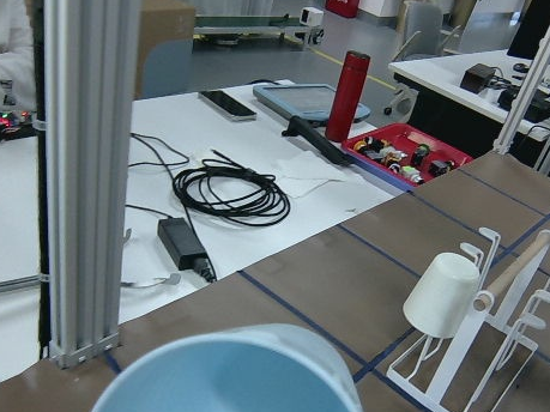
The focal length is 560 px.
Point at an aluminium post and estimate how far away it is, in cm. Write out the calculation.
Pixel: (89, 161)
Edges: (47, 167), (127, 167)
Size in the image = 127 − 47 = 80 px
Physical size ≈ 6.6 cm
Depth = focal length × physical size ÷ size in the image = 560 × 6.6 ÷ 80 = 46.2 cm
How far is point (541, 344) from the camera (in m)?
0.842
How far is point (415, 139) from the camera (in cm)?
156.9
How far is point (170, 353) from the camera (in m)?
0.171
